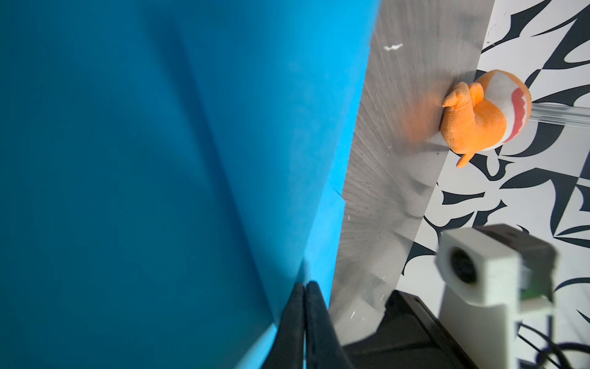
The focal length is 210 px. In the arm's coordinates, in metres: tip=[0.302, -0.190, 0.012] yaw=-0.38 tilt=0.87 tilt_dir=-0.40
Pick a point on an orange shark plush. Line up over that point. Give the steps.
Orange shark plush: at (486, 114)
Spot straight below the gripper: (293, 290)
Error right in the picture ≈ 0.362 m
Error up in the picture ≈ 0.026 m
Picture right, in the arm's axes = (cos(yaw), sin(yaw)) = (cos(-0.38), sin(-0.38)) = (0.929, -0.371)
Picture up, in the arm's axes = (-sin(yaw), cos(yaw)) = (0.371, 0.929)
Move = error right · picture right + error up · picture up = 0.362 · (0.929, -0.371) + 0.026 · (0.371, 0.929) = (0.346, -0.110) m
Goal = tip + move = (0.302, -0.190) + (0.346, -0.110) = (0.648, -0.300) m
Length of the move = √(0.346² + (-0.110)²) = 0.363 m
Lined up before moving (within 0.02 m)? 0.363 ≥ 0.02, so no
